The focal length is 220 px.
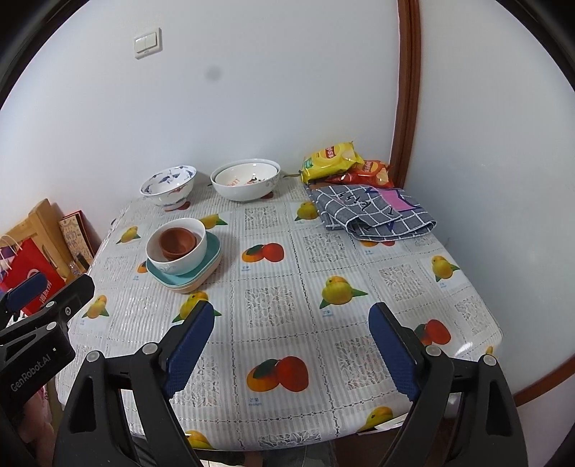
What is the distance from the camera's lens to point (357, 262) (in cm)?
41.9

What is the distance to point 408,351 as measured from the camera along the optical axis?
72 mm

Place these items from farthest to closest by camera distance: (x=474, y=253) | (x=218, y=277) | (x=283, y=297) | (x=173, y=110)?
1. (x=173, y=110)
2. (x=474, y=253)
3. (x=218, y=277)
4. (x=283, y=297)

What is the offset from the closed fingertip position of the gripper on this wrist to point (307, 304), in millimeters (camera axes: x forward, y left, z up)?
(221, -24, -59)

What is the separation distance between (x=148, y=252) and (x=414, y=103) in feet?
2.778

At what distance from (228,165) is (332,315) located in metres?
0.534

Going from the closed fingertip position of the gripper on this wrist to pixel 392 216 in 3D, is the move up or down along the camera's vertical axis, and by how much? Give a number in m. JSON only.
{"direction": "up", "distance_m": 0.103}

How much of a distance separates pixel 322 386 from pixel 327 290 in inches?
6.54

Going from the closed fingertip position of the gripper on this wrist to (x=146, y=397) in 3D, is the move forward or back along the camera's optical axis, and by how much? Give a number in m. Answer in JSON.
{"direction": "back", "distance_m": 0.082}

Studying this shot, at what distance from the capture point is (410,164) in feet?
2.238

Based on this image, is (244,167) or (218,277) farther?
(244,167)

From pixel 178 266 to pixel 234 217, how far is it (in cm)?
22.3

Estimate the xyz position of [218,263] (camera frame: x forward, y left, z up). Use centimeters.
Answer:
(39.8, 13.7, -3.4)

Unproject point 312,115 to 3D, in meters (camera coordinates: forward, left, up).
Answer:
(0.604, -0.064, 0.404)

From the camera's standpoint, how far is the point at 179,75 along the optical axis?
0.437 metres

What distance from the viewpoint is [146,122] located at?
0.501 meters

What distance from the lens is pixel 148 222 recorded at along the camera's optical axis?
529 millimetres

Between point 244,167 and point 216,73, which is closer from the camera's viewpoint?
point 216,73

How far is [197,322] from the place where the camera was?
0.092m

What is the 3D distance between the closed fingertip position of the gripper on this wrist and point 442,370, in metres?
0.090

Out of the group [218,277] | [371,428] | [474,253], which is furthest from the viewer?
[474,253]

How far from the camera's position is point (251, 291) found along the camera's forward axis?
372mm

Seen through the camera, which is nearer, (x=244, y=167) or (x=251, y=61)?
(x=251, y=61)

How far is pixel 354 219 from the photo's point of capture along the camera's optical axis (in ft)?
1.367

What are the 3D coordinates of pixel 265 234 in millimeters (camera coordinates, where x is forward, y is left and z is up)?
(483, 59, 24)

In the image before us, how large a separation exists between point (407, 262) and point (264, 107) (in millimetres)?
569

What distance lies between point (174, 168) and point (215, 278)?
1.465ft
